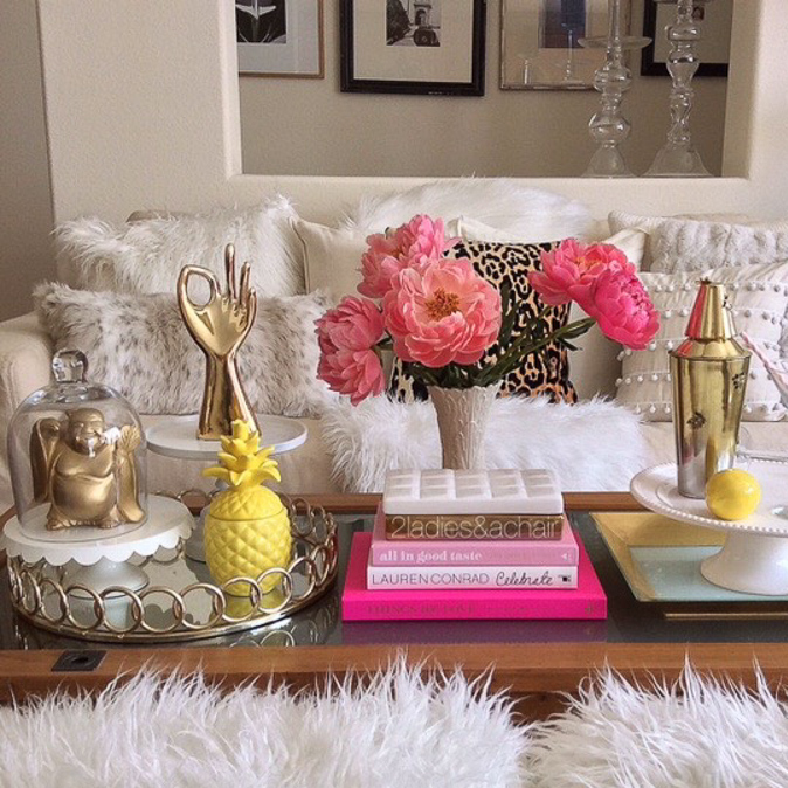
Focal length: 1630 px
Input: How far from the camera would you say the gold cocktail shaker @ 706,392 is? I need it in m.
Output: 2.01 m
Input: The pink book @ 468,599: less than 5 m from camera?
Output: yes
Input: Check: the pink flower bouquet @ 467,311 nearer than 1 m to camera?
Output: no
Input: Which of the two, the white book @ 470,576 or the spot at 191,754, is further from the camera?
Output: the white book @ 470,576
Input: The spot at 150,350 and the spot at 370,612: which of them is farther from the lens?
Output: the spot at 150,350
Input: Is the spot at 297,759 nearer to the point the photo was taken from than the white marble cake stand @ 768,531?
Output: yes
Input: I need the actual distance from the pink book @ 468,599 to the gold cocktail shaker @ 706,392, not the on-screen one. I need it in m.
Output: 0.40 m
